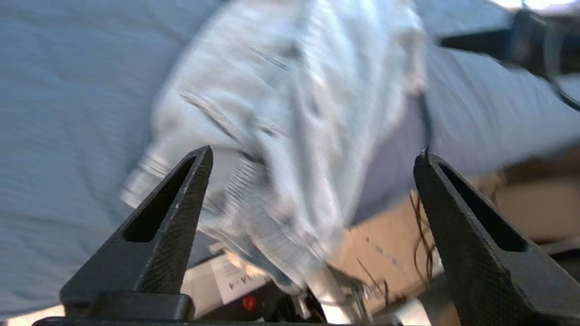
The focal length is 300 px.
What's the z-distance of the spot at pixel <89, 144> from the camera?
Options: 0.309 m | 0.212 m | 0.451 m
0.309 m
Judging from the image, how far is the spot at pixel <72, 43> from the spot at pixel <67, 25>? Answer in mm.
18 mm
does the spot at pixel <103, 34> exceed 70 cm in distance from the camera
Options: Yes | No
No
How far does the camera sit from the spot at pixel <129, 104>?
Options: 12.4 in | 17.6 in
12.4 in
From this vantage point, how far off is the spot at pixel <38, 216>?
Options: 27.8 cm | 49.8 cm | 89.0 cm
27.8 cm
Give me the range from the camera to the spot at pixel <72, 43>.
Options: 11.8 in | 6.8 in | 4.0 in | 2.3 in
11.8 in
